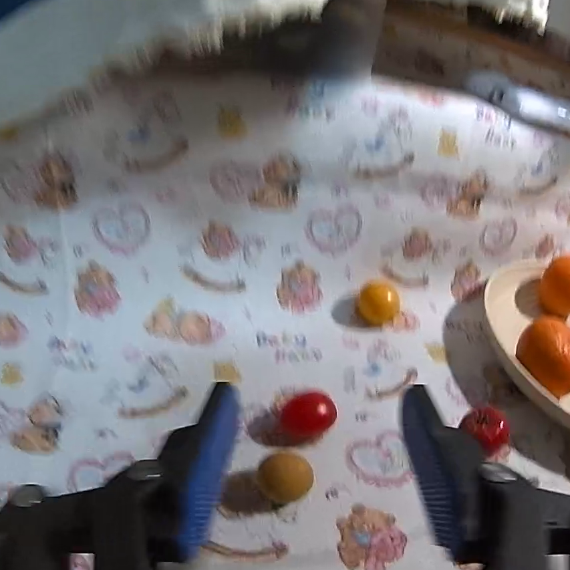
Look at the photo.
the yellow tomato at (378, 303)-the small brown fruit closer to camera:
the small brown fruit
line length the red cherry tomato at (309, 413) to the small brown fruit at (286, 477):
3.7 centimetres
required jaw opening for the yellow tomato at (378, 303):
3.1 centimetres
